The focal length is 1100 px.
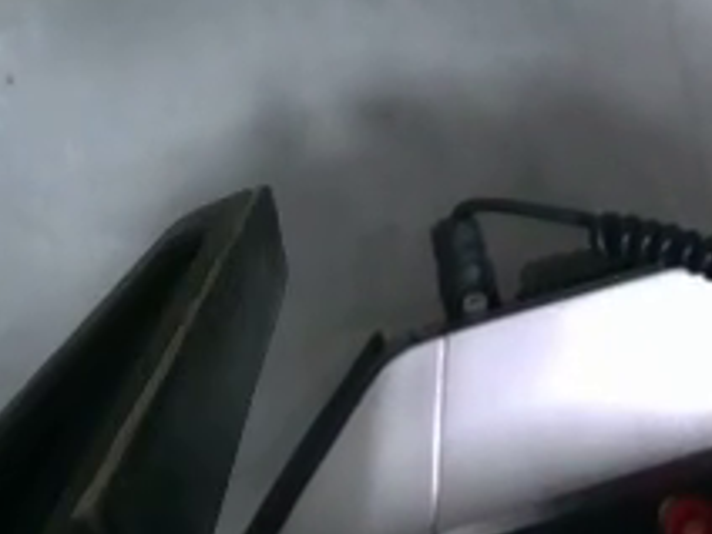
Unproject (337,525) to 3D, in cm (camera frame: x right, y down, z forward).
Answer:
(-0.6, 11.4, 49.7)

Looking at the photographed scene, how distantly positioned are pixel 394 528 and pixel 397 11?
0.363m

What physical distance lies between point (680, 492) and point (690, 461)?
1.5 cm

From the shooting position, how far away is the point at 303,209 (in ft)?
2.383

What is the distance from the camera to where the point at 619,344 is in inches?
19.03

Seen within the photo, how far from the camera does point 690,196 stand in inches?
28.64

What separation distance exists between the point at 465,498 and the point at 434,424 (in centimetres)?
3.7

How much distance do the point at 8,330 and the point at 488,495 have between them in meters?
0.368

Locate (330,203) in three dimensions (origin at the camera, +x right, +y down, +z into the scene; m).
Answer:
(-0.013, -0.041, 0.729)

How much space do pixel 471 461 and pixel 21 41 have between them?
40.7 centimetres

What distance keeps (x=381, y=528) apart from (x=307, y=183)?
0.962ft

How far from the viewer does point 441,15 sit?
72.0cm

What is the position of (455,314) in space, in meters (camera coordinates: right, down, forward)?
(0.048, 0.022, 0.520)

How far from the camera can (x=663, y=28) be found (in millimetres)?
721

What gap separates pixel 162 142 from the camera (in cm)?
72.7

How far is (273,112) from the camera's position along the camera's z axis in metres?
0.725

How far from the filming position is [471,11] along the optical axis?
720 millimetres

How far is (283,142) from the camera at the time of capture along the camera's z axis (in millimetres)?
726
